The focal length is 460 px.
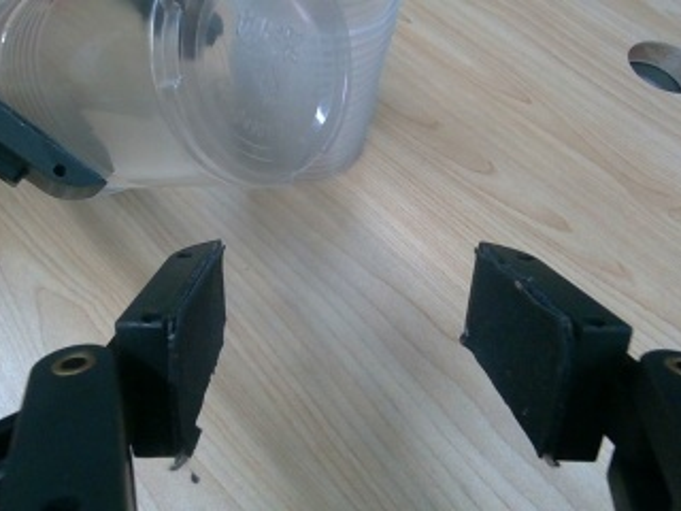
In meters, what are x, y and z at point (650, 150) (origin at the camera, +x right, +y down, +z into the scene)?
(0.185, -0.063, 0.293)

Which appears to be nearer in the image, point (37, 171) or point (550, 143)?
point (37, 171)

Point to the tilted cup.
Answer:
[245, 86]

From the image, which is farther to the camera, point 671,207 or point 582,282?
point 671,207

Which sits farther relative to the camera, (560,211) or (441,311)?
(560,211)

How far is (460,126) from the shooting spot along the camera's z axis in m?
0.28

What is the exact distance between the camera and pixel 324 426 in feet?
0.63

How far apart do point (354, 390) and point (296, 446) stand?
0.110 ft

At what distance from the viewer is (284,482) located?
18.1 centimetres

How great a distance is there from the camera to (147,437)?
0.07 metres

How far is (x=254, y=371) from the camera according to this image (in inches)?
7.85

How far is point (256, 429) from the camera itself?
0.19 meters

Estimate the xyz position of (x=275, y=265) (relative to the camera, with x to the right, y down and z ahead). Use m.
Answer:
(-0.032, 0.005, 0.224)

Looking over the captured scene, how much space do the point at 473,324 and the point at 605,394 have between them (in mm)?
35

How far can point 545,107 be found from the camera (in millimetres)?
299

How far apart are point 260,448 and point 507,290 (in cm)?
13.5

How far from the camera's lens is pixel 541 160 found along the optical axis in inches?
10.95
